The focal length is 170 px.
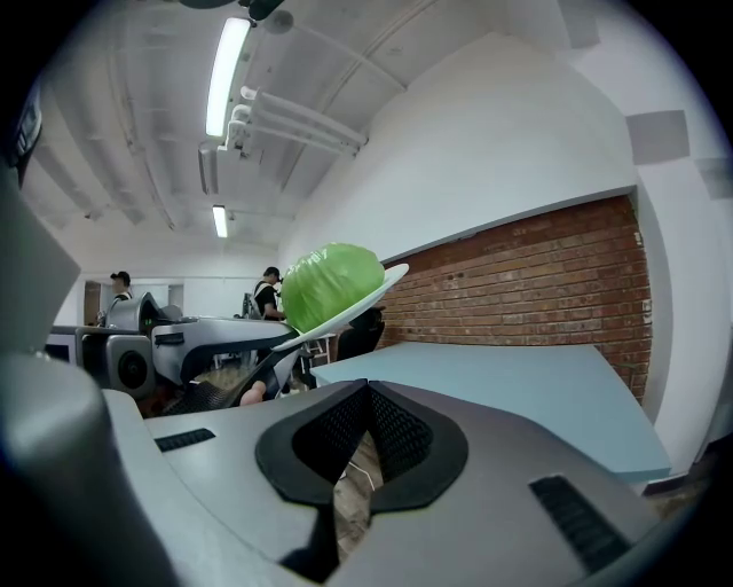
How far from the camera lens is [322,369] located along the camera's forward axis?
2.660 ft

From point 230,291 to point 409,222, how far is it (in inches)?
177.45

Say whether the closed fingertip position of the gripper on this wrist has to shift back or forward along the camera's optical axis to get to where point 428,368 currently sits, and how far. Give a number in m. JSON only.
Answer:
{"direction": "forward", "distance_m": 0.585}

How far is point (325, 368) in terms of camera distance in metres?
0.825

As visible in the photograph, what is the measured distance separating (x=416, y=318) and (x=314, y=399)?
1.234 m

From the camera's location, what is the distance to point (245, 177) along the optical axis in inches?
64.13

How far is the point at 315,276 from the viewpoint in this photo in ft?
0.376

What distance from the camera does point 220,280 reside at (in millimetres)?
3526

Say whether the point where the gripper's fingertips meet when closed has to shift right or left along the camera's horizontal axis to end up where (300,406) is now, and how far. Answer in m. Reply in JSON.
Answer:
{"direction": "left", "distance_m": 0.025}

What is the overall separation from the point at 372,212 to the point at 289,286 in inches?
57.47

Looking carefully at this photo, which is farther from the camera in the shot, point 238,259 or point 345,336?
point 238,259

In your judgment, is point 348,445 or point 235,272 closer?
point 348,445

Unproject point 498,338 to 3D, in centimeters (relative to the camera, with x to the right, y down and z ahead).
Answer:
(71.7, 24.7, 79.9)

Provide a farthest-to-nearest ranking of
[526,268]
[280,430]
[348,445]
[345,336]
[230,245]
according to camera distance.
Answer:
1. [230,245]
2. [345,336]
3. [526,268]
4. [348,445]
5. [280,430]

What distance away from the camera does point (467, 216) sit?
81.0cm

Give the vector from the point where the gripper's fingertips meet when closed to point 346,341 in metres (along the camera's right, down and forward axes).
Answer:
(-0.130, 0.250, 0.971)

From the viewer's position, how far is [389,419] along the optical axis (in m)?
0.079

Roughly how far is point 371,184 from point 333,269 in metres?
1.626

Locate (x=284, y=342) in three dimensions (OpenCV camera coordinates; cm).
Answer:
(-6.0, 3.5, 11.5)

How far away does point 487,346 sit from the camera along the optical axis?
832 millimetres

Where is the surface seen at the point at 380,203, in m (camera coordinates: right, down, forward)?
(0.107, -0.747, 1.330)

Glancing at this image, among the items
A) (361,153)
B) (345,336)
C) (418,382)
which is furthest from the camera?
(361,153)

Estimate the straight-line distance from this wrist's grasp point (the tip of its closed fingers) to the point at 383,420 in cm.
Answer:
3.3

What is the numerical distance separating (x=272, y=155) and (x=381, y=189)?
1.732 meters

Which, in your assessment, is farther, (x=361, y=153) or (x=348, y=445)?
(x=361, y=153)

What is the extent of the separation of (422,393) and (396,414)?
0.065 feet

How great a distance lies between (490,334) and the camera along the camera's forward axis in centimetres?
83.6
